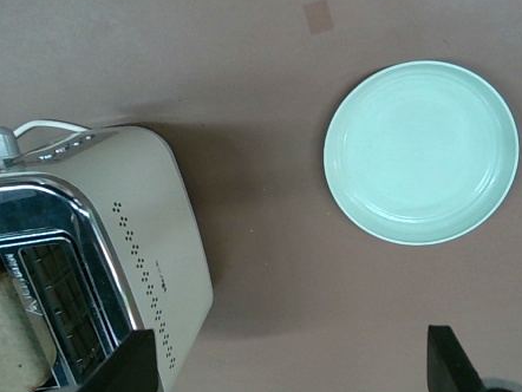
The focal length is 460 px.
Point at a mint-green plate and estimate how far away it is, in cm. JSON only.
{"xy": [421, 159], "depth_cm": 49.0}
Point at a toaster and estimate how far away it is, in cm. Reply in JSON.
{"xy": [85, 215], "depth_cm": 33.8}
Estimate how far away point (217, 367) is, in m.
0.602
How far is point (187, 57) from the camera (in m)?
0.475
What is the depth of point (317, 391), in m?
0.607
